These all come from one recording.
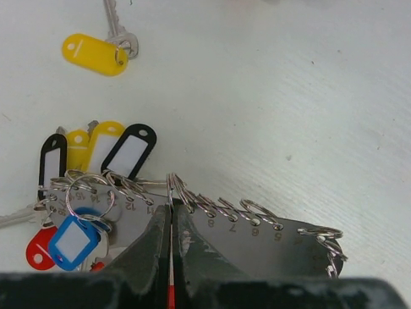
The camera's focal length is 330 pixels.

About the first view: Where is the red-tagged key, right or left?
Left.
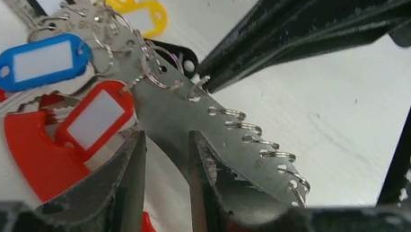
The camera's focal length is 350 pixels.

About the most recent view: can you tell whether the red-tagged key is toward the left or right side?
Left.
